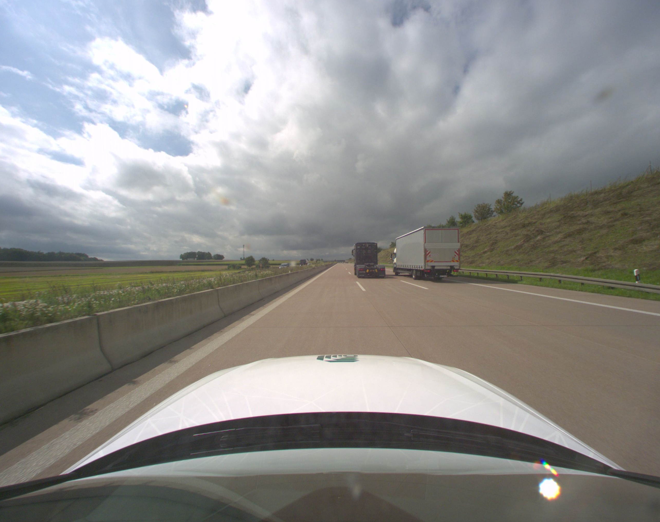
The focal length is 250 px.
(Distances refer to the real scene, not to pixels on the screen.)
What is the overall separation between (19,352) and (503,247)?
3604cm

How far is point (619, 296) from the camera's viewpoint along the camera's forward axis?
393 inches

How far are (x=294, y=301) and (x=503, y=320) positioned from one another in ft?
22.3

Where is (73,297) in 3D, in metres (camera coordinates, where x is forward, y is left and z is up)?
(4.56, 4.58, -0.64)

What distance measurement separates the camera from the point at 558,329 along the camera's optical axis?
17.5 ft

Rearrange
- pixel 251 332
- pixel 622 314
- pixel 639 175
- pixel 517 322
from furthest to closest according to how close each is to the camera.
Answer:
pixel 639 175, pixel 622 314, pixel 517 322, pixel 251 332

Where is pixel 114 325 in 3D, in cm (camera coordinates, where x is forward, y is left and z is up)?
(393, 332, -97)

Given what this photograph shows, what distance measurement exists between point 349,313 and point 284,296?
15.4 ft

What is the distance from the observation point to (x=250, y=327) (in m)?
6.00

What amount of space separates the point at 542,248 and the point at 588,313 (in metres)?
20.8

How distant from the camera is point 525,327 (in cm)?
558

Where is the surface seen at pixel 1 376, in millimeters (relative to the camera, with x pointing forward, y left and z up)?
(2651, 3389, -1172)

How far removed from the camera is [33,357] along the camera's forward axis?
9.45ft

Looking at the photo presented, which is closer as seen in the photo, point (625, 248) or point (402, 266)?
point (625, 248)

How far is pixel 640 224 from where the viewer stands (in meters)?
16.6

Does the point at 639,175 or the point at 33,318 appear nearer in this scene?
the point at 33,318

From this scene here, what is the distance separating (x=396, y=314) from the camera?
715cm

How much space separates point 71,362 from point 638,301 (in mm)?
15306

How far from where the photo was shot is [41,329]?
9.91 ft

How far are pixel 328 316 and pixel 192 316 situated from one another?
3.38 meters

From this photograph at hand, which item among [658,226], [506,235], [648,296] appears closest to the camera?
[648,296]

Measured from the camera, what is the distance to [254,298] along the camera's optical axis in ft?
32.1

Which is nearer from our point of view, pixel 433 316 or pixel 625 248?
pixel 433 316
